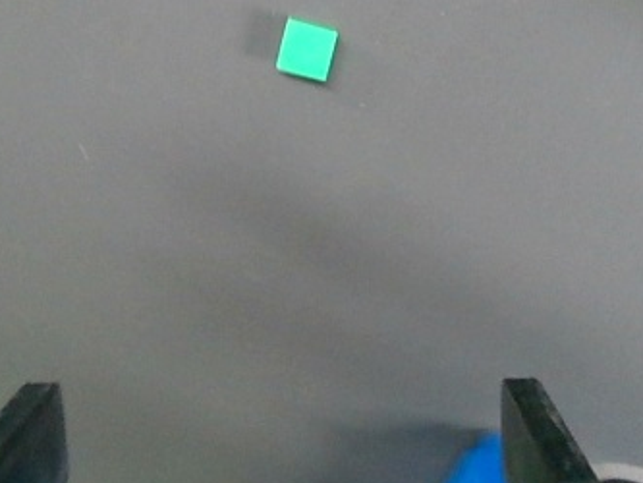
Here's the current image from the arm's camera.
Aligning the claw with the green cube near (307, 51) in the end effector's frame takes 0.8 cm left and 9.8 cm up.
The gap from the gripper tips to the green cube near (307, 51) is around 39.4 cm.
